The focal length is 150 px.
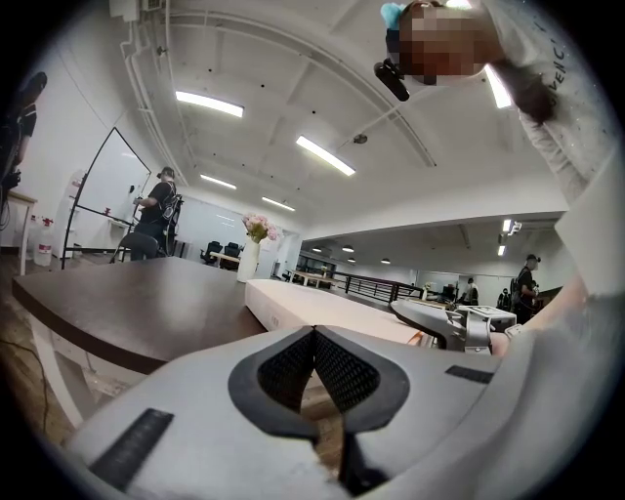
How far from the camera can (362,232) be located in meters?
3.832

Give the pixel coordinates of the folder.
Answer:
(321, 305)

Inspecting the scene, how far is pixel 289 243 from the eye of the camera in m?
6.406

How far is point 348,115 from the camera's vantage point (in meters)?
2.130

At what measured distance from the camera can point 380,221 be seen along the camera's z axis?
3.319 m

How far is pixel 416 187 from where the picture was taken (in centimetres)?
261.2

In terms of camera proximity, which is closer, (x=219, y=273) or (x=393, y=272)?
(x=219, y=273)

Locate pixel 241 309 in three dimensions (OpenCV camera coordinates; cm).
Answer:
(-16.5, 13.6, 31.1)

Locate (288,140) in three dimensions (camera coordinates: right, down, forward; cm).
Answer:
(-58.4, -268.3, 307.1)

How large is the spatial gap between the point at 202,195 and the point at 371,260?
734.0cm

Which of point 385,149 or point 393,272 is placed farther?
point 393,272

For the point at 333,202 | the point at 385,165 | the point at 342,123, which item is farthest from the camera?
the point at 333,202

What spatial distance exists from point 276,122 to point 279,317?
3.826 m

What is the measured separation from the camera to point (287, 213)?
243.68 inches

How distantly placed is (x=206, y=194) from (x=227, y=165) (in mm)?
1346

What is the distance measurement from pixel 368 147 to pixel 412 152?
94.6cm

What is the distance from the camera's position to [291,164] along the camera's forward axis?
399.0 cm

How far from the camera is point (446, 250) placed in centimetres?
491.9
